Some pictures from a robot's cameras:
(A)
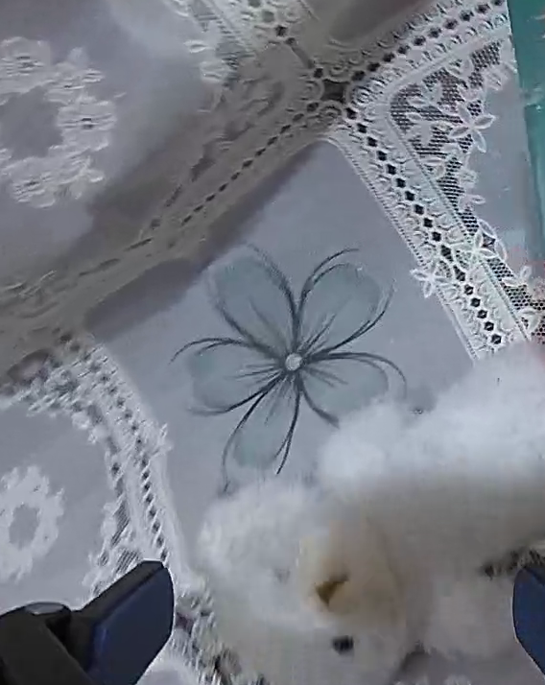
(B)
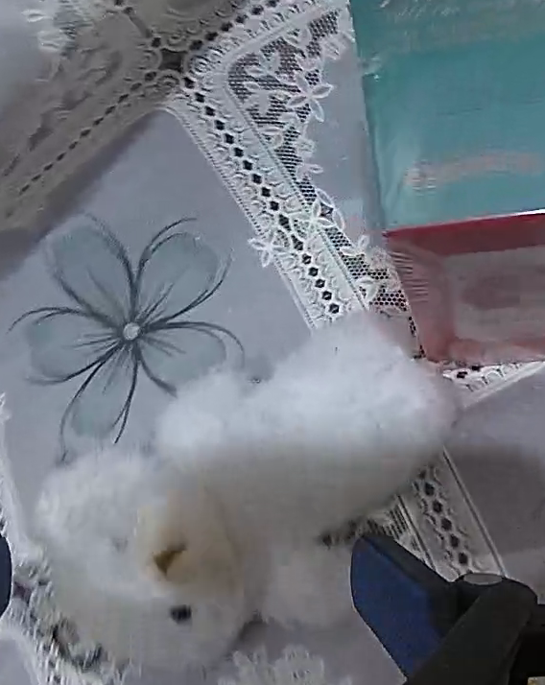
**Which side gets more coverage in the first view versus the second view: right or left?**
left

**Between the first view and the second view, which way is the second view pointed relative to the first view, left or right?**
right

